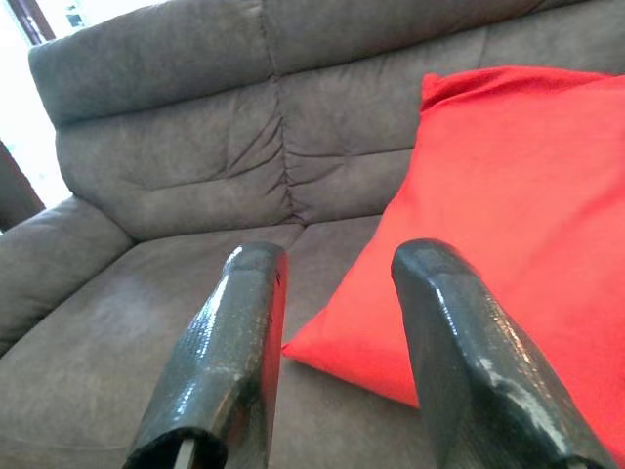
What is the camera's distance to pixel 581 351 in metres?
0.316

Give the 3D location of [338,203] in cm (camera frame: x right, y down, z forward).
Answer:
(4.6, -5.7, 83.2)

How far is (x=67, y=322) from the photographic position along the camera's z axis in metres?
0.742

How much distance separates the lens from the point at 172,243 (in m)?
0.922

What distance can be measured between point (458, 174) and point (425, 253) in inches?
19.53

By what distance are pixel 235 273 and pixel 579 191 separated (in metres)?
0.478

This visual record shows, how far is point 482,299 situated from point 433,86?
2.333 feet

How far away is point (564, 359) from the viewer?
1.036ft

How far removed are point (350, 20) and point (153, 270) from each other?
24.41 inches

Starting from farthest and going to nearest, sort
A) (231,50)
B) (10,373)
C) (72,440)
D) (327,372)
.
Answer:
(231,50) → (10,373) → (72,440) → (327,372)

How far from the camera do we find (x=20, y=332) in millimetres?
768

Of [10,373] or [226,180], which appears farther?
[226,180]

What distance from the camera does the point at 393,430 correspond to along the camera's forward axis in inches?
16.31

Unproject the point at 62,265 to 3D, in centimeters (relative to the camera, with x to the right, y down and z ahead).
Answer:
(-56.1, 7.7, 87.5)

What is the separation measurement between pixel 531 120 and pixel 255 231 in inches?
22.48

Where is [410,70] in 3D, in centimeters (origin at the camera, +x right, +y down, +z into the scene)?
(17.3, -29.4, 73.0)

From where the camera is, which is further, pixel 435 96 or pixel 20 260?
pixel 20 260

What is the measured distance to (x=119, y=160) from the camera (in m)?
0.961

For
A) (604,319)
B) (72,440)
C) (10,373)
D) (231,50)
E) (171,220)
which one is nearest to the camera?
(604,319)

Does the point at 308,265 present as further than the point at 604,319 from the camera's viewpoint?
Yes

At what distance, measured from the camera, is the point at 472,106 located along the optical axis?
2.156ft

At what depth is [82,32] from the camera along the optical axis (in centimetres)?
90.4
